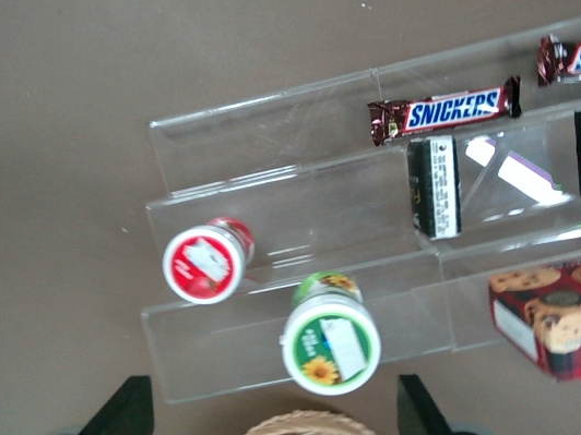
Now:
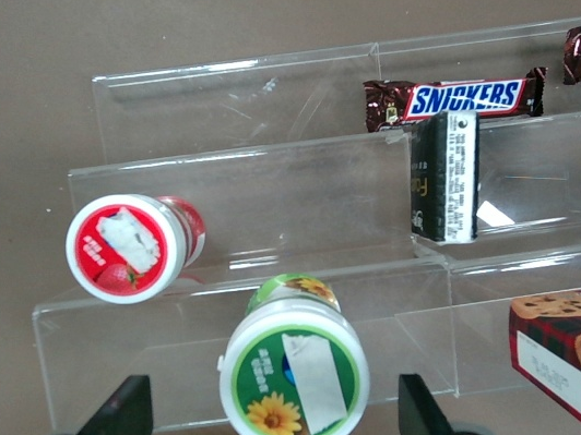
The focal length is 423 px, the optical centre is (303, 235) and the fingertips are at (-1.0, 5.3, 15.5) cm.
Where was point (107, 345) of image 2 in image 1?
[197, 332]
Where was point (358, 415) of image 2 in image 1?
[374, 367]
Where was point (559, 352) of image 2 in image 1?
[517, 315]
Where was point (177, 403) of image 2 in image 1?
[249, 370]
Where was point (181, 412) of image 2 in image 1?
[252, 376]
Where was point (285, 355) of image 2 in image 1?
[323, 332]
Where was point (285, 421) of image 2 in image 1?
[327, 373]
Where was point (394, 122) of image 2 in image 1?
[396, 135]
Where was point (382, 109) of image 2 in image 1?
[385, 124]
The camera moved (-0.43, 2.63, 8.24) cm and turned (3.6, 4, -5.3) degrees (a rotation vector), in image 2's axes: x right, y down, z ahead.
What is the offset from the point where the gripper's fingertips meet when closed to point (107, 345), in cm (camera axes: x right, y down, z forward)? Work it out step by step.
In image 1: (197, 332)
Lens distortion: small
Without the rotation = (197, 332) rotated by (-3.6, -4, 5.3) degrees = (153, 351)
Disparity in x = 153 - 107 = 46 px
Pixels from centre = 153 - 303 = -150 px
Depth = (focal length * move right - pixels from centre * move ahead) / disparity = (423 * (-0.43) - (-150) * 8.24) / 46 = (-181.89 - (-1236)) / 46 = 1054.11 / 46 = 22.9 cm
Right of the camera ~ -10.8 cm
Down from the camera ~ 6.1 cm
From the fingertips = (right, down, depth) - fingertips = (-10.8, 6.1, 22.9) - (-1.0, 5.3, 15.5) = (-9.8, 0.8, 7.4) cm
Between the fingers? no
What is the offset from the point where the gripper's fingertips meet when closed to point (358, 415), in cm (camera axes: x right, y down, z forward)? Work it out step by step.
In image 1: (374, 367)
Lens distortion: small
Without the rotation = (374, 367) rotated by (-3.6, -4, 5.3) degrees = (331, 400)
Disparity in x = 331 - 358 = -27 px
Pixels from centre = 331 - 303 = 28 px
Depth = (focal length * move right - pixels from centre * move ahead) / disparity = (423 * (-0.43) - 28 * 8.24) / (-27) = (-181.89 - 230.72) / (-27) = -412.61 / (-27) = 15.3 cm
Right of the camera = (x - centre x) * depth / focal length = (358 - 303) * 15.3 / 423 = 2.0 cm
Down from the camera = (y - centre y) * depth / focal length = (415 - 235) * 15.3 / 423 = 6.5 cm
From the fingertips = (right, down, depth) - fingertips = (2.0, 6.5, 15.3) - (-1.0, 5.3, 15.5) = (3.0, 1.2, -0.2) cm
Between the fingers? maybe
